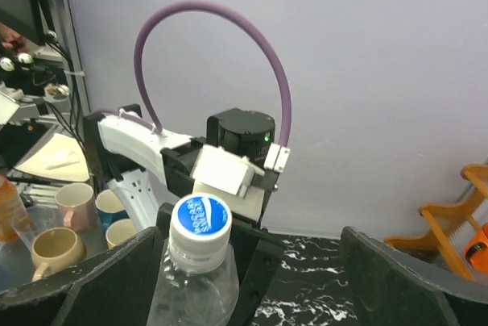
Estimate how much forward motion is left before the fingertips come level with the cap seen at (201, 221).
0.006 m
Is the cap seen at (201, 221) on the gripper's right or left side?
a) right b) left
b) left
